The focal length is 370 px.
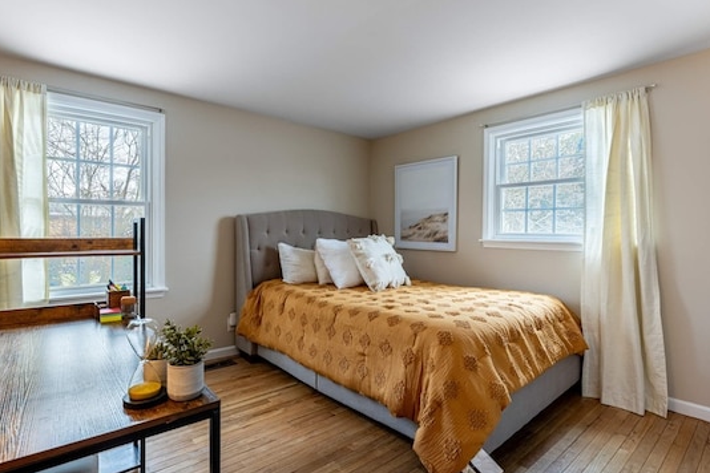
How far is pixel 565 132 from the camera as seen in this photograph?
306 cm

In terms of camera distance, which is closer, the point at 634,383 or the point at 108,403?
the point at 108,403

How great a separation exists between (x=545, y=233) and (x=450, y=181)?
987mm

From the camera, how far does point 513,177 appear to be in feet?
10.9

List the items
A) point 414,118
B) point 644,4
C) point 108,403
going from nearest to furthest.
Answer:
1. point 108,403
2. point 644,4
3. point 414,118

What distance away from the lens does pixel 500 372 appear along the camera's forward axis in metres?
1.86

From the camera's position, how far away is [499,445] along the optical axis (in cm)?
194

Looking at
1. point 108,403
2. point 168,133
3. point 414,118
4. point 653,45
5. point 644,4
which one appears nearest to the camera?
point 108,403

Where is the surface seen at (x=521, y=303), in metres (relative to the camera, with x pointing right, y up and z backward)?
(1.11, -0.45, -2.50)

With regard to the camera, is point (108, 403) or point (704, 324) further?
point (704, 324)

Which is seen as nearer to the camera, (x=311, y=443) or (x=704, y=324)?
(x=311, y=443)

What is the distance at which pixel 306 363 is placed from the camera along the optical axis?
2.52m

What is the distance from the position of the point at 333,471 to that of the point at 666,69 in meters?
3.18

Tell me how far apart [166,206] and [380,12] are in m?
2.19

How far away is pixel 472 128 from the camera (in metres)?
3.51

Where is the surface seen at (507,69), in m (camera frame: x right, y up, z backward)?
(1.03, 1.14, -2.60)

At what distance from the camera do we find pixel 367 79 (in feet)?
8.99

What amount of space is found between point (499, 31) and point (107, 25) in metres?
2.16

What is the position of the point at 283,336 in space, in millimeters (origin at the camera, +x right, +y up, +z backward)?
(-553, -775, -2763)

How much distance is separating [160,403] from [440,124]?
3547 mm

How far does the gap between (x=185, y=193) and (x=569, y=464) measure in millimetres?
3202

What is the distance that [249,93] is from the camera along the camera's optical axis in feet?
9.81

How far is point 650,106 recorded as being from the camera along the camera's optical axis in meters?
2.58
